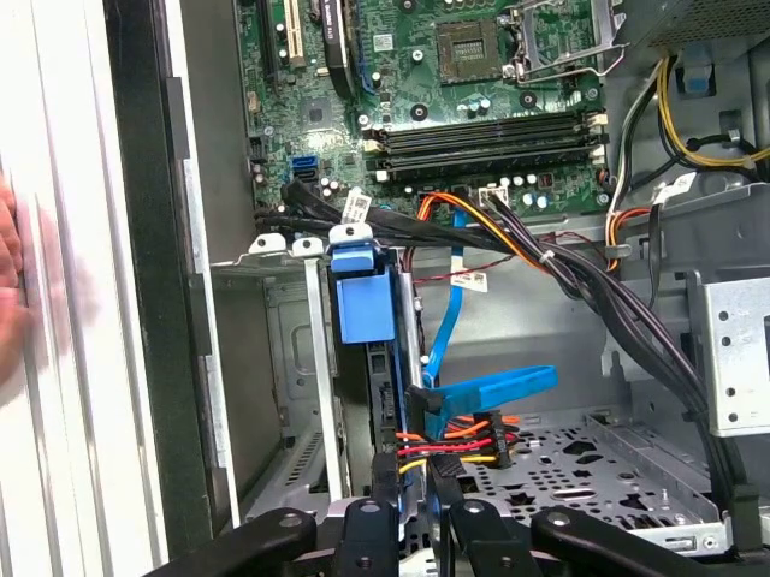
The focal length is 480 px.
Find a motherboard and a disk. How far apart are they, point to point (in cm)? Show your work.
Motherboard: pixel (481, 73), depth ~ 32.5 cm
Disk: pixel (362, 305), depth ~ 19.2 cm
Gap in the image plane ~ 17.3 cm
Depth gap = 32.5 - 19.2 = 13.3 cm
Total distance = sqrt(gap in the image plane**2 + depth gap**2) = sqrt(17.3**2 + 13.3**2) = 21.8 cm
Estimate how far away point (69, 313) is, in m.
0.361
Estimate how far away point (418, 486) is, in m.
0.201
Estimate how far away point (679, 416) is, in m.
0.276
